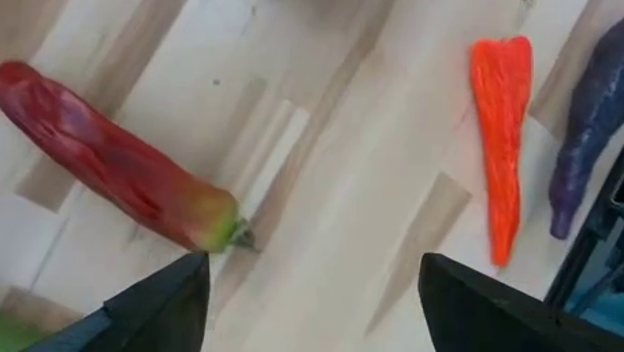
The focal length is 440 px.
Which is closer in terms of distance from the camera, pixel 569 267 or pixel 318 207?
pixel 318 207

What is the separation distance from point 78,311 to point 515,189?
0.270 m

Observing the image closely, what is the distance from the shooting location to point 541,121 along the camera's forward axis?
1.051 ft

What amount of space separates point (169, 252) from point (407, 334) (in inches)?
6.54

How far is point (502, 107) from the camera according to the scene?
0.928 ft

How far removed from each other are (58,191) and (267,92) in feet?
0.388

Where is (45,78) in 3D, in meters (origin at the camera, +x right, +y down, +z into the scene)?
(-0.117, -0.043, 0.189)

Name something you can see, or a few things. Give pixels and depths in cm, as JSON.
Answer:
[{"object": "red chilli", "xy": [118, 158], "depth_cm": 18.9}]

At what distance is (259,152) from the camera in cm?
24.5

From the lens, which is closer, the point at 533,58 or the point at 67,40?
the point at 67,40

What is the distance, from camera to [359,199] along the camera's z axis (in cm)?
27.1

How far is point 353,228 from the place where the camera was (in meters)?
0.271

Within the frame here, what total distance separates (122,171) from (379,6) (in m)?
0.174

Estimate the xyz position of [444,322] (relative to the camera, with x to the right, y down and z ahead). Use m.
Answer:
(0.028, 0.031, 0.094)

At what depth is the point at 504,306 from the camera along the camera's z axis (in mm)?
78

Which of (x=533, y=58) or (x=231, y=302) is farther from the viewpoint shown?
(x=533, y=58)

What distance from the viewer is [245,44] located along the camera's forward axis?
0.238 meters

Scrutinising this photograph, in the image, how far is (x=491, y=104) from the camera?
284mm
